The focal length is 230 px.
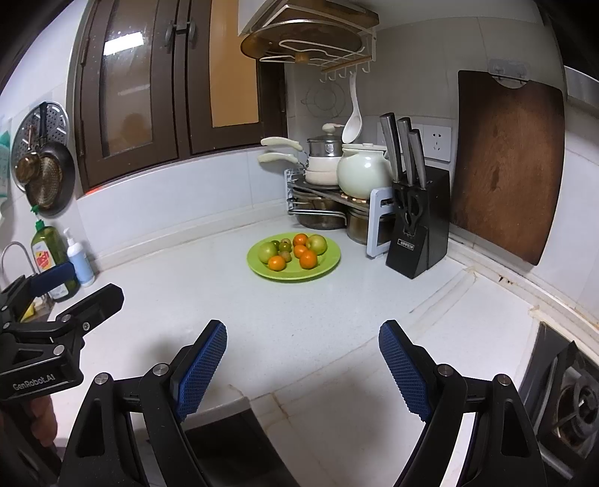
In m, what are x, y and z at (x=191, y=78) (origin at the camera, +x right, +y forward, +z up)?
(-0.360, 0.513, 0.581)

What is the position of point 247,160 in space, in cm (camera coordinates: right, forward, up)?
(-17.9, 69.1, 31.5)

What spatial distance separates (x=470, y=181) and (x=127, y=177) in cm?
93.3

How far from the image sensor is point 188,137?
0.610 m

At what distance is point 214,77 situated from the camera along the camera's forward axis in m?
0.557

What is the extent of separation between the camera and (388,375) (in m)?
0.275

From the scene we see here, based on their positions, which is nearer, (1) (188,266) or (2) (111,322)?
(2) (111,322)

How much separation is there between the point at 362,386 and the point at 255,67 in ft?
3.148

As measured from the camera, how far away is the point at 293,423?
0.224 metres

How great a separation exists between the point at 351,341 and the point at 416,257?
23.4 centimetres

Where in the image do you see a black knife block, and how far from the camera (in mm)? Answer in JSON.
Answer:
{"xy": [415, 232], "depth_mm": 434}

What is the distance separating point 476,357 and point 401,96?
0.652 m

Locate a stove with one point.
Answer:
[565, 397]

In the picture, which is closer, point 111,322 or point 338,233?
point 111,322

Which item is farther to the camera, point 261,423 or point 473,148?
point 473,148

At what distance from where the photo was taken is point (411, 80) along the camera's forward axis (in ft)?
1.429

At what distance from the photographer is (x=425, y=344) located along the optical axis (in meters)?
0.312

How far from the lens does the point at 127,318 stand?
37.5 centimetres

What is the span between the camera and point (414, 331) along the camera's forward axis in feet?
1.111

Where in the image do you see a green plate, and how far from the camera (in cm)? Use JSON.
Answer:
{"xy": [329, 264], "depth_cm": 49.6}
